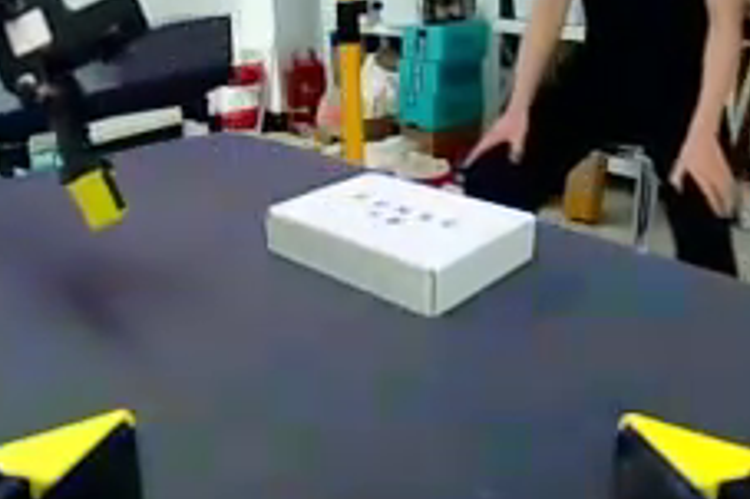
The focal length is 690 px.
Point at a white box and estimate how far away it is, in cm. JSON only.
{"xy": [411, 246], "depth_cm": 55.4}
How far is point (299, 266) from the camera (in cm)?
62.3
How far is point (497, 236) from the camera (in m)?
0.568
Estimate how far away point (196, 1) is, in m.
3.786
